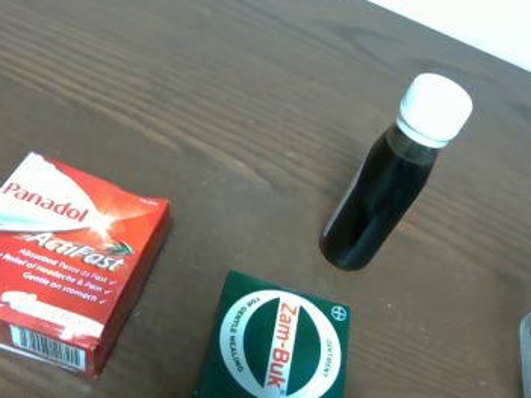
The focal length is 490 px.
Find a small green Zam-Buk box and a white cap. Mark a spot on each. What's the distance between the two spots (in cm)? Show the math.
Small green Zam-Buk box: pixel (273, 370), depth ≈ 20.9 cm
White cap: pixel (434, 106), depth ≈ 21.8 cm
Offset across the image ≈ 13.5 cm
Depth offset = 21.8 - 20.9 = 0.9 cm
Distance = sqrt(offset across the image^2 + depth offset^2) = sqrt(13.5^2 + 0.9^2) = 13.5 cm
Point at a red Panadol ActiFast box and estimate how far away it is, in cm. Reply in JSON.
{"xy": [31, 288], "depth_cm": 19.4}
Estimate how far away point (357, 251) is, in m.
0.273
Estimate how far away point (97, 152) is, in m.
0.288
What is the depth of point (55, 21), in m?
0.353
